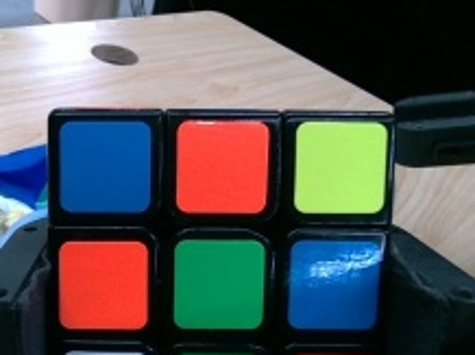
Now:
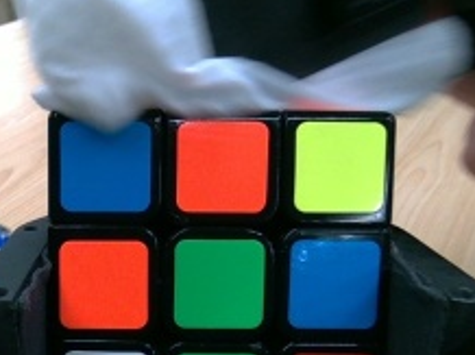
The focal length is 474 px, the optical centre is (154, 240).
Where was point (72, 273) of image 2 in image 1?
moved
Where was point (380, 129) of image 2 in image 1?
moved
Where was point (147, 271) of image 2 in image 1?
moved
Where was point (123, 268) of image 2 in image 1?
moved
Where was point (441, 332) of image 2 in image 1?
on the gripper
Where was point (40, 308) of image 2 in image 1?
on the gripper
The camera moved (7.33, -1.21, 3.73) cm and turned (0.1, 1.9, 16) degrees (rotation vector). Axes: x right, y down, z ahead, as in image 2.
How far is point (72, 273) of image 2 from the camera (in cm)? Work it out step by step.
Same point in image 1: it moved, so can't triangulate
Depth by eye ≈ 8.7 cm
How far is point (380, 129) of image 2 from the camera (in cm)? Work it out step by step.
Same point in image 1: it moved, so can't triangulate
Depth by eye ≈ 8.3 cm
